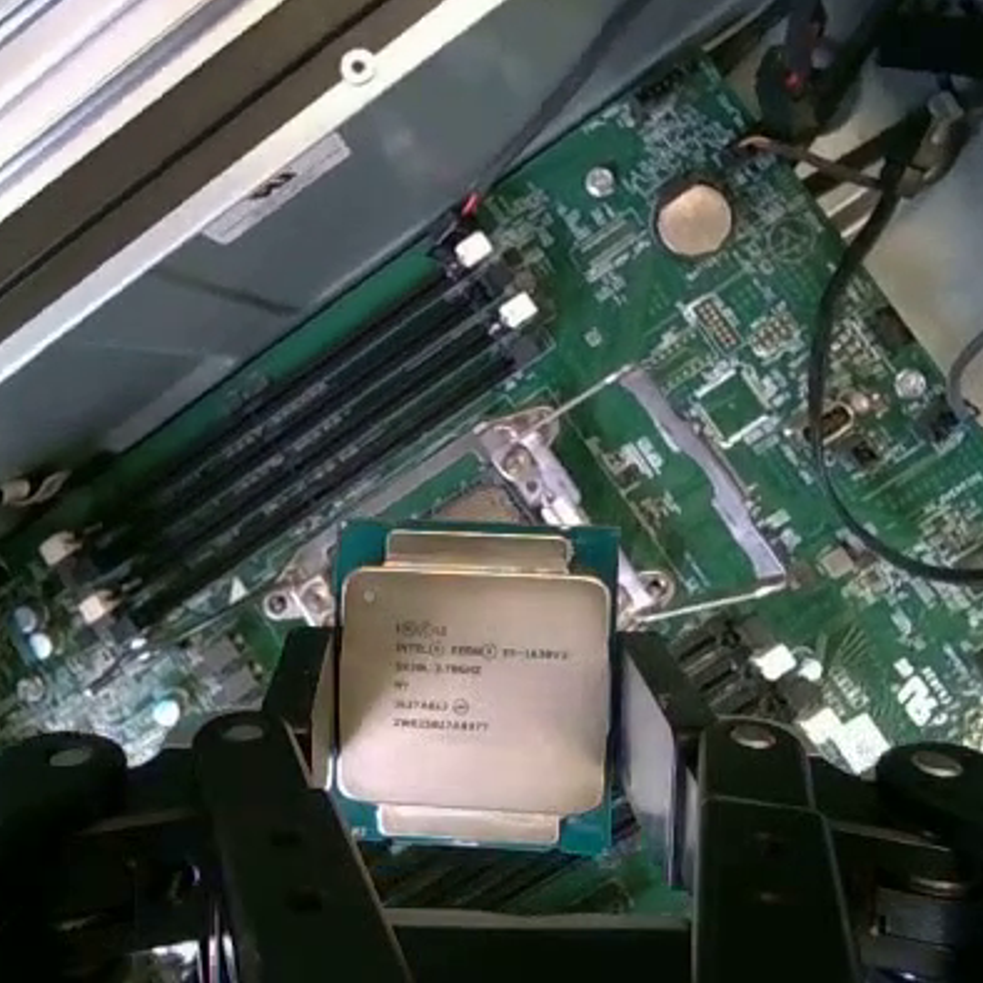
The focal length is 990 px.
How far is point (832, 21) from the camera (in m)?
0.285
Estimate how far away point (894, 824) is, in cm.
9.5
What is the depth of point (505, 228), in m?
0.282
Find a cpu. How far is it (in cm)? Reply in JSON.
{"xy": [472, 689], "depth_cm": 14.0}
